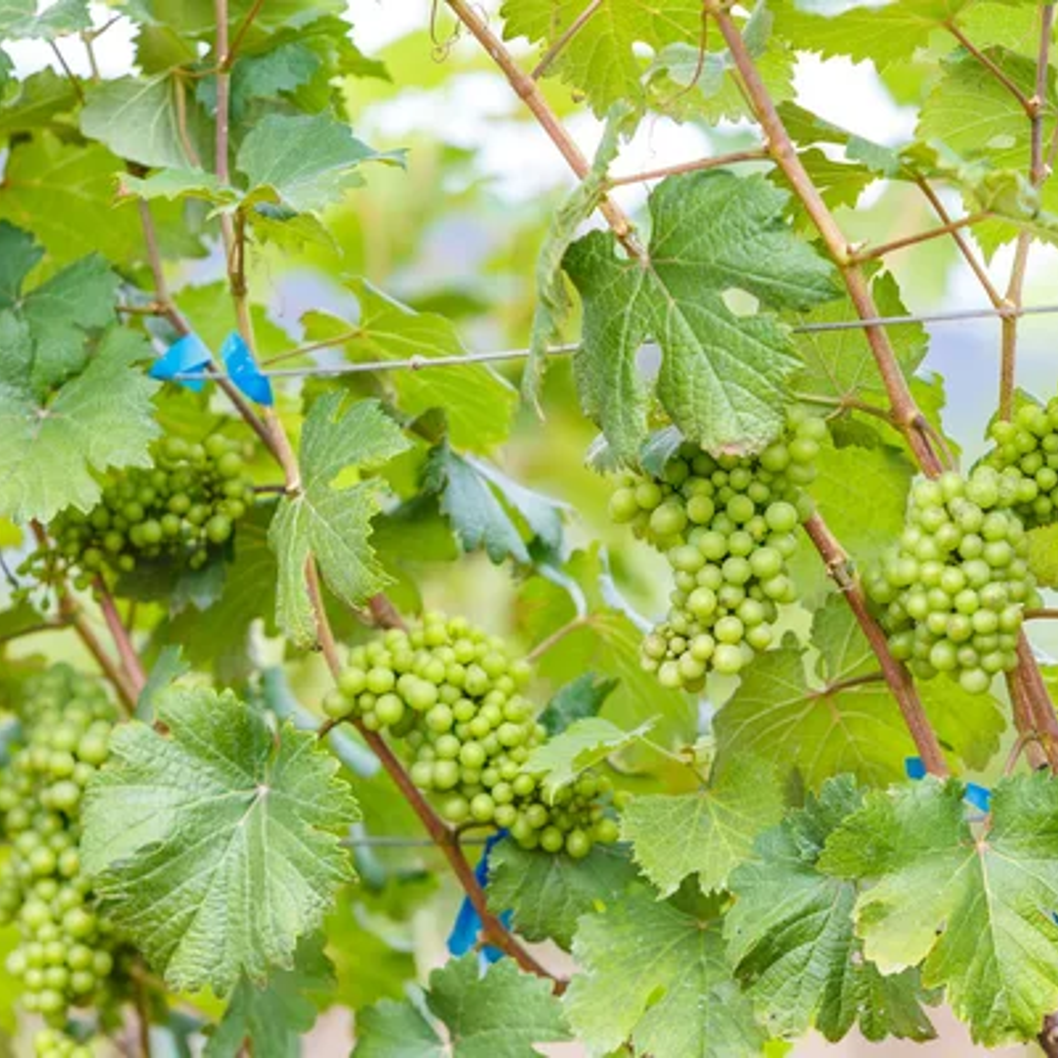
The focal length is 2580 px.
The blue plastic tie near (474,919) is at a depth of 115.6 cm.
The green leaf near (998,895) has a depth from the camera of 94.5 cm.
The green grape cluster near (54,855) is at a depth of 113.4 cm.
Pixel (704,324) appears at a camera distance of 96.6 cm.
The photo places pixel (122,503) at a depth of 113.6 cm.
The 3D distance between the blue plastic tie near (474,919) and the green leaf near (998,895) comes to 30.2 cm.
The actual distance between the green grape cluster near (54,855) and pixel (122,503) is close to 15.7 cm.
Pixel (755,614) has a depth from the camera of 97.6 cm.
